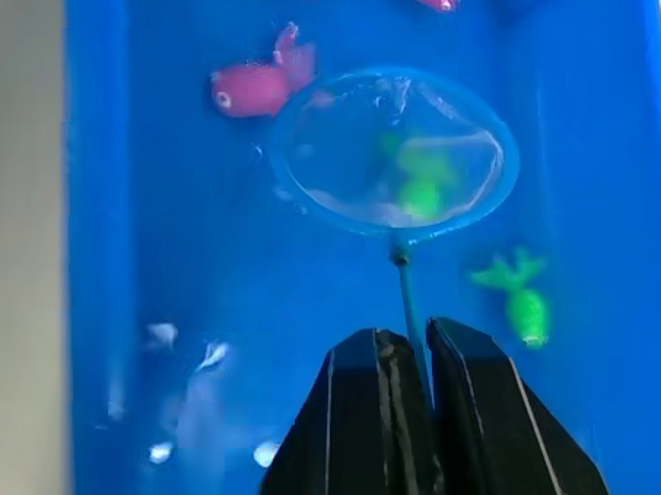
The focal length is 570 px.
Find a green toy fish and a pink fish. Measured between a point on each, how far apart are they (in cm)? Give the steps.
Green toy fish: at (528, 313), depth ~ 22.0 cm
Pink fish: at (250, 88), depth ~ 18.4 cm
Gap in the image plane ~ 12.5 cm
Depth gap = 22.0 - 18.4 = 3.6 cm
Distance = sqrt(gap in the image plane**2 + depth gap**2) = sqrt(12.5**2 + 3.6**2) = 13.0 cm
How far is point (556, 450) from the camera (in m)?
0.064
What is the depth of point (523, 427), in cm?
6.5
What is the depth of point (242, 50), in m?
0.189
